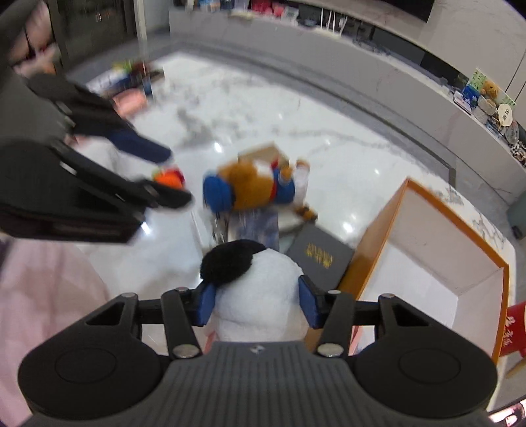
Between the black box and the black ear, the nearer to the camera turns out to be the black ear.
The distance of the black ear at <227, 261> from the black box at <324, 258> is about 185 millimeters.
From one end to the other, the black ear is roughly 33 millimeters.
